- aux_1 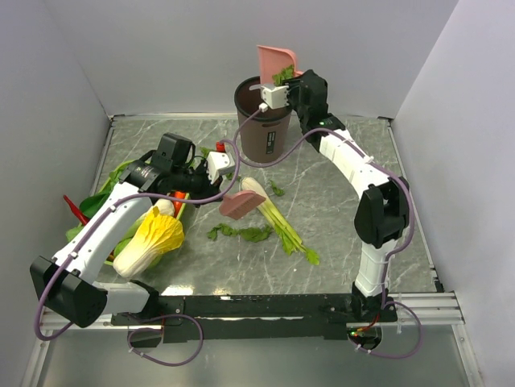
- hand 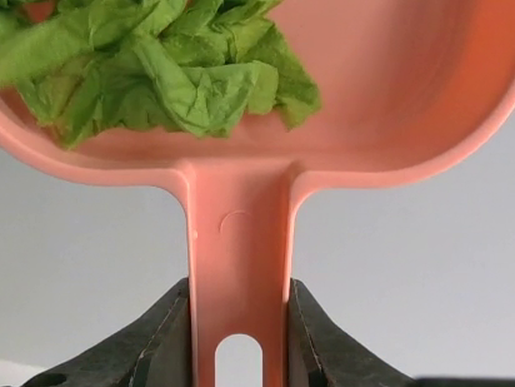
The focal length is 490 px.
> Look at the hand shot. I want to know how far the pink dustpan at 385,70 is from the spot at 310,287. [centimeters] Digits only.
31
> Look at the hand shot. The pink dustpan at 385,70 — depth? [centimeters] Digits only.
14
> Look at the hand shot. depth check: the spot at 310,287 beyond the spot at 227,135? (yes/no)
yes
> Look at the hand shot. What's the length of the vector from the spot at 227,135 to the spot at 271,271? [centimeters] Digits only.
4
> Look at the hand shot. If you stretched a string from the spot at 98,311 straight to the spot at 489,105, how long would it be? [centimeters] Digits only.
45
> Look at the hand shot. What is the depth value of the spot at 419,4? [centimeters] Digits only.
14
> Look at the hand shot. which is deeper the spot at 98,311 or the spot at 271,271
spot at 98,311
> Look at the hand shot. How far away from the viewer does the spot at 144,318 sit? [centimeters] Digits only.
11
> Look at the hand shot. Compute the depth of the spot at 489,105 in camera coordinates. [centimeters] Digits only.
12
